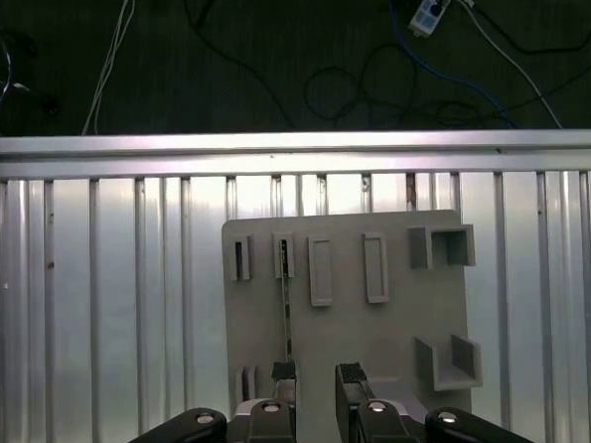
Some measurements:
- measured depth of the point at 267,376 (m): 0.328
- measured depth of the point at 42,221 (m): 0.338
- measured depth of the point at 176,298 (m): 0.339
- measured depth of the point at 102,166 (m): 0.342
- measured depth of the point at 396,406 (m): 0.115
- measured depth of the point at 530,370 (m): 0.345
